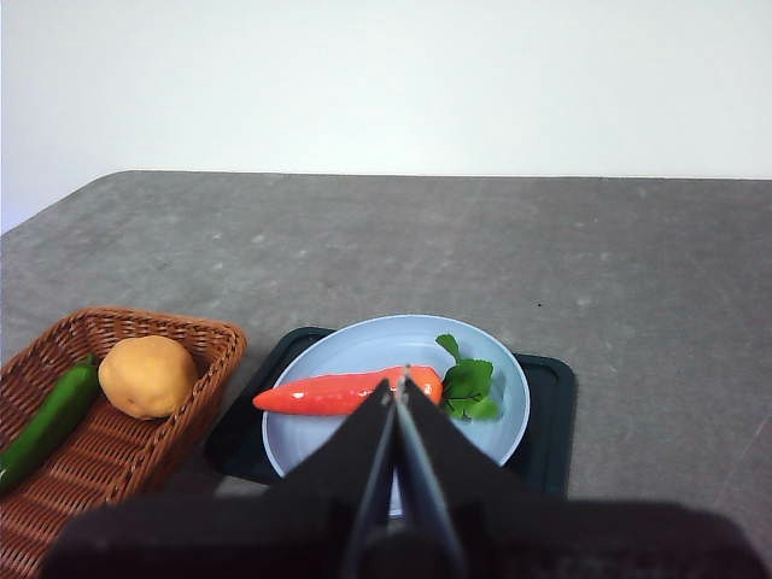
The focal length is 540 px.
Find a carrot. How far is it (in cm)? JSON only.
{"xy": [328, 395], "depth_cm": 39.7}
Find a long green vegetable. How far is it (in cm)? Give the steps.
Pixel: (65, 404)
Edge pixels: (35, 416), (64, 438)
Apparent size = √((64 - 35)² + (438 - 416)²) = 36 px
Real size ≈ 2.7 cm
Distance = focal length · real size / apparent size = 540 · 2.7 / 36 = 40.5 cm
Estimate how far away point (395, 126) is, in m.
0.78
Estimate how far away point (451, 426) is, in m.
0.10
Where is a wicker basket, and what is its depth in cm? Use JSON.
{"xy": [116, 457], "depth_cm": 41.8}
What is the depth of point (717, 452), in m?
0.37
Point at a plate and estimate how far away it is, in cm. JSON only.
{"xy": [392, 340], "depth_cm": 47.7}
